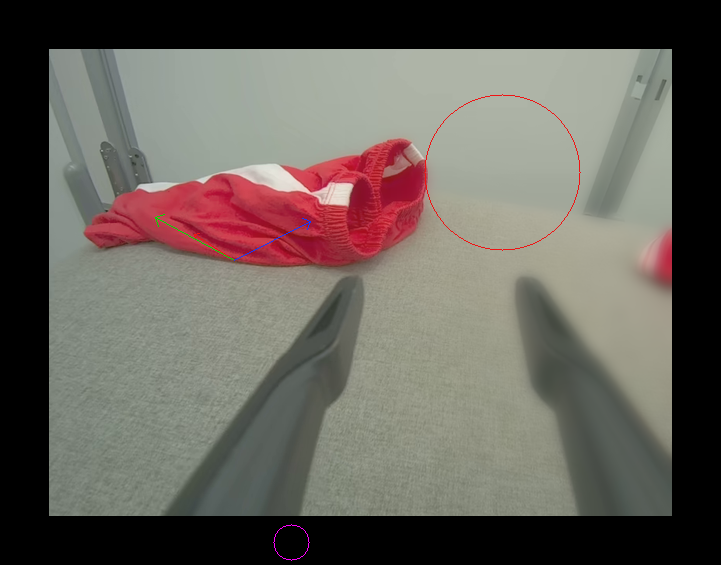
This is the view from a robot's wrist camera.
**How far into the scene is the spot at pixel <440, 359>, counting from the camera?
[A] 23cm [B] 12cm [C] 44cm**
A

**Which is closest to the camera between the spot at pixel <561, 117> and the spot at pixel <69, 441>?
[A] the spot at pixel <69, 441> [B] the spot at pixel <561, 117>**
A

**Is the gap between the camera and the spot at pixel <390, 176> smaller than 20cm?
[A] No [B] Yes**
A

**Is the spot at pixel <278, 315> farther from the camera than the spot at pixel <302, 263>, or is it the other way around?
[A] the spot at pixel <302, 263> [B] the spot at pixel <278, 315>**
A

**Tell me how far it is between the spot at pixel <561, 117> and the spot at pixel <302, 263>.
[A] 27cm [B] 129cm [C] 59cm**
C

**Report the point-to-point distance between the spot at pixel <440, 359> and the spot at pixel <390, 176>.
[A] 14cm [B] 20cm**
B

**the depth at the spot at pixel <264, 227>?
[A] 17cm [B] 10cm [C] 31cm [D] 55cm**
C

